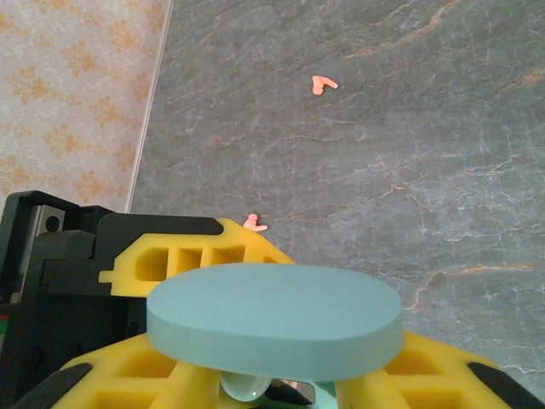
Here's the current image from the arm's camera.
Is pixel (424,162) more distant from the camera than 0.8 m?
nope
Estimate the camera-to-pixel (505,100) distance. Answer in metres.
Roughly 0.303 m from the viewpoint.
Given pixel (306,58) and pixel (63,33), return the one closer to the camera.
I'd say pixel (306,58).
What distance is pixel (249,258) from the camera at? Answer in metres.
Approximately 0.110 m.
